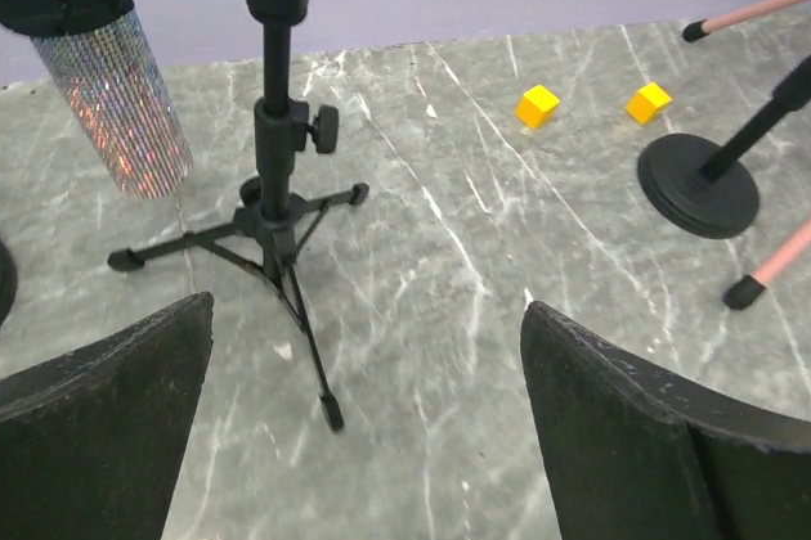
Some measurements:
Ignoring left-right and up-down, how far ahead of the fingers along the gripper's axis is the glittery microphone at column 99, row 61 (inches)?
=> ~3.9 inches.
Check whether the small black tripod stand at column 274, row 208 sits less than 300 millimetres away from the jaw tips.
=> Yes.
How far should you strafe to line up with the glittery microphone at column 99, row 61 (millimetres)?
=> 101 millimetres to the left.
